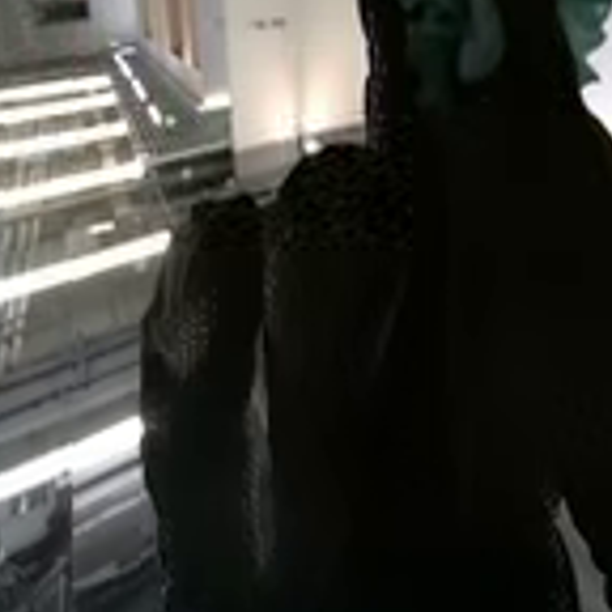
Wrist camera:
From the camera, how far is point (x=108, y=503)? 11.9 ft.
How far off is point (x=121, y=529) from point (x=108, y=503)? 0.7 ft.
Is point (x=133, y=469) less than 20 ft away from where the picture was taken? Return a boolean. True
